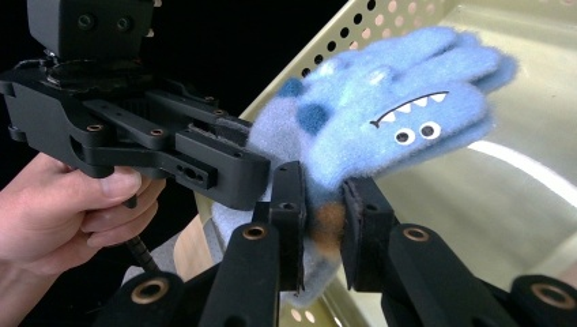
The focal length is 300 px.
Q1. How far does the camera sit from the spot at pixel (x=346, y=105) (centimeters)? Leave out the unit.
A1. 9.8

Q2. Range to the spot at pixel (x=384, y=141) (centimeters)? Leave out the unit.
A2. 8.4

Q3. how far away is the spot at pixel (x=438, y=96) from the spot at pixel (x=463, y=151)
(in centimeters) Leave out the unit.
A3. 15.1

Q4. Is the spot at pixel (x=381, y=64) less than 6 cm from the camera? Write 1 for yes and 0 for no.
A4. 0

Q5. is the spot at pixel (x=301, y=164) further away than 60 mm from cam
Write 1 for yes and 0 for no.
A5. 1

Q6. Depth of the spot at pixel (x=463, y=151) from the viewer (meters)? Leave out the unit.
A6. 0.211

